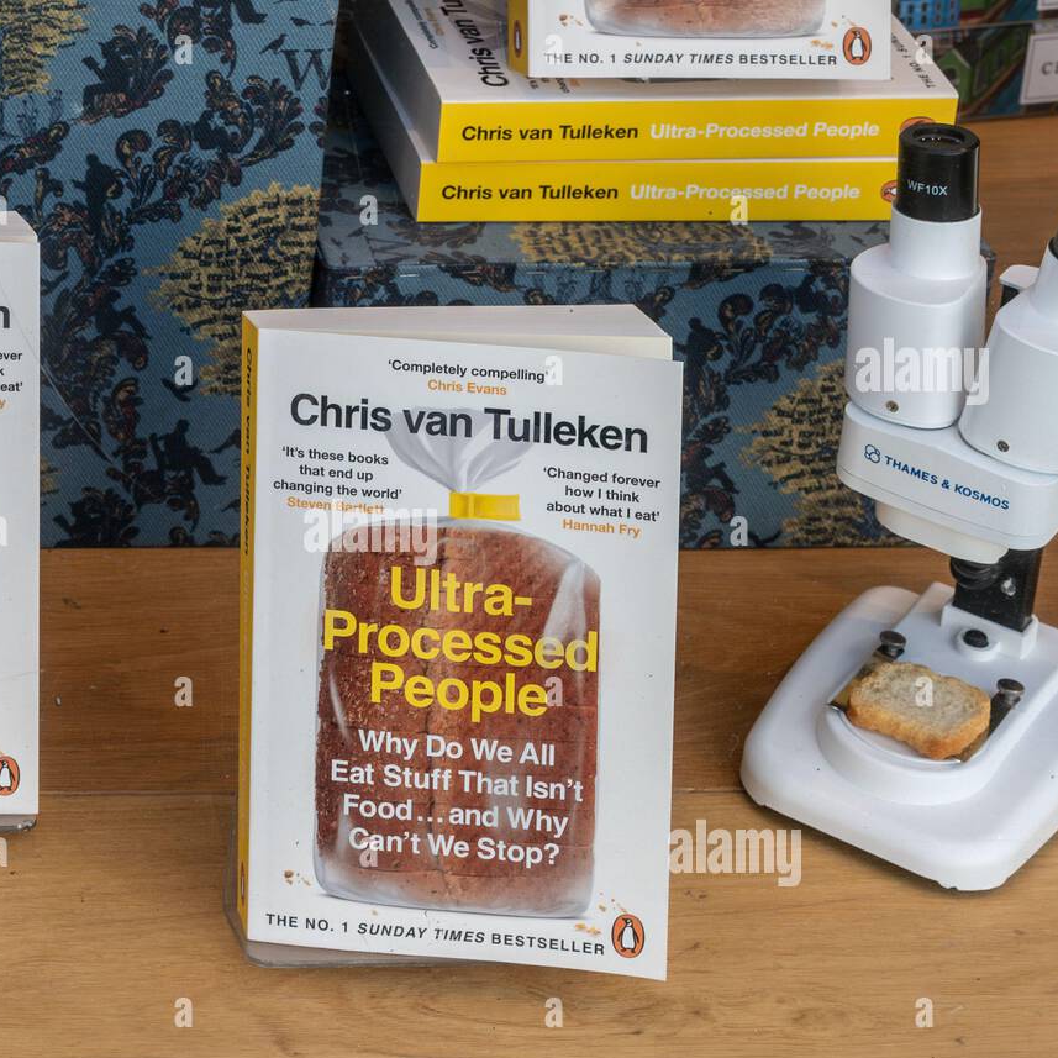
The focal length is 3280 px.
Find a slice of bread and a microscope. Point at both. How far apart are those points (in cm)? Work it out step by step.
Slice of bread: pixel (920, 709), depth ≈ 106.2 cm
Microscope: pixel (985, 516), depth ≈ 100.8 cm
Offset in the image plane ≈ 6.2 cm
Depth offset = 106.2 - 100.8 = 5.4 cm
Total distance = √(offset in the image plane² + depth offset²) = √(6.2² + 5.4²) = 8.2 cm
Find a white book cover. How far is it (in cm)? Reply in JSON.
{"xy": [457, 635], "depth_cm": 98.5}
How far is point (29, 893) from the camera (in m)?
1.039
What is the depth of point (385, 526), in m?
0.982
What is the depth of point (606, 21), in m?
1.139
